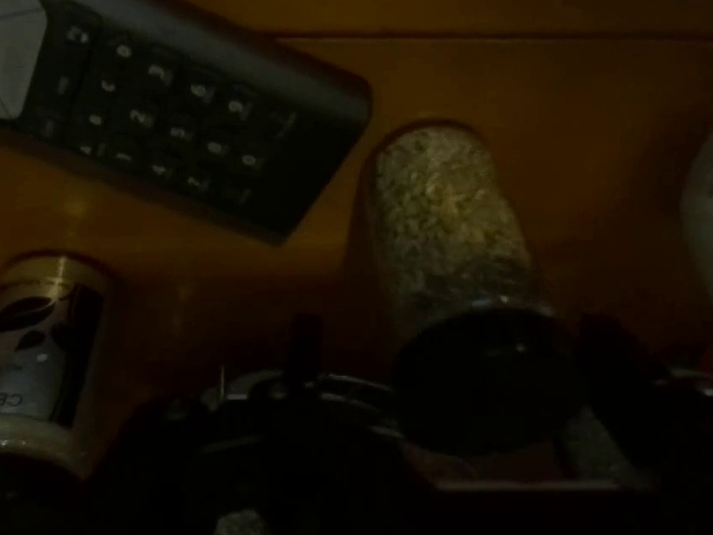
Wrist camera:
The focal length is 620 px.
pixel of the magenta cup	No magenta cup in view
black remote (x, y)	(x=158, y=83)
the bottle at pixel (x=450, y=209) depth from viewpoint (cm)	17.1
